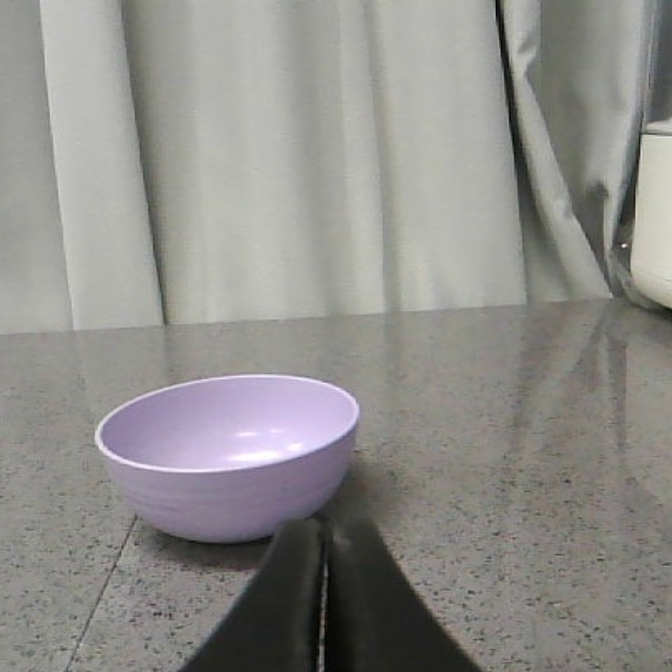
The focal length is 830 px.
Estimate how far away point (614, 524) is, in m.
0.42
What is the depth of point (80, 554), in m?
0.42
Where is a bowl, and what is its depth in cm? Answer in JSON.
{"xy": [180, 436], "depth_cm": 47.0}
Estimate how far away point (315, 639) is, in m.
0.09
